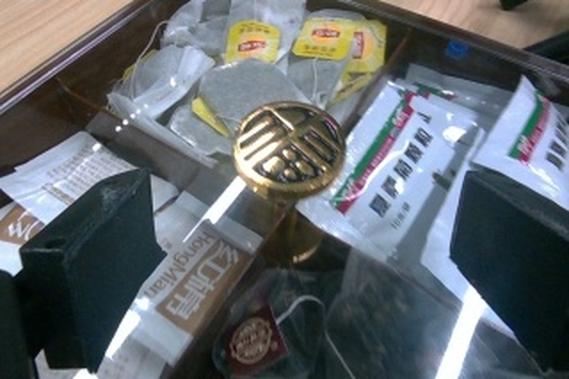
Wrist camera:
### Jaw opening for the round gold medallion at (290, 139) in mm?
31

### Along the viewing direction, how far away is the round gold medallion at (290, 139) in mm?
111

